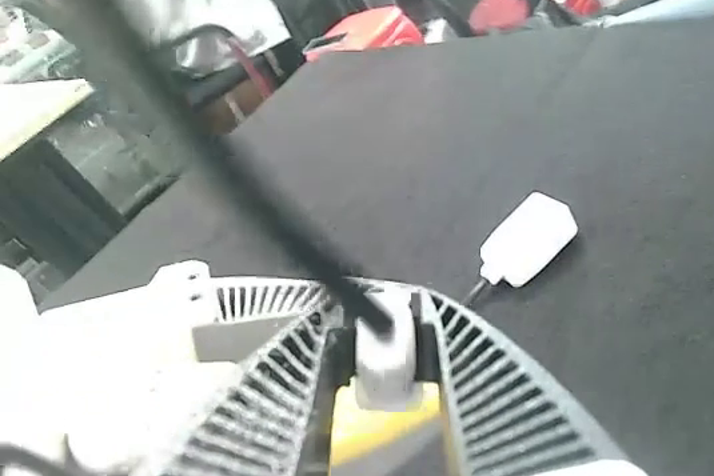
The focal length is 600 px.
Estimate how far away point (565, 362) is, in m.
0.271
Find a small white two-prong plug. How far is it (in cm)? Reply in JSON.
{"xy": [386, 351], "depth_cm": 11.5}
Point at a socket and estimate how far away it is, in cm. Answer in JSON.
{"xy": [530, 238], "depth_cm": 31.7}
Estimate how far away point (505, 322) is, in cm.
30.2
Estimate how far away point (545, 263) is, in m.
0.317
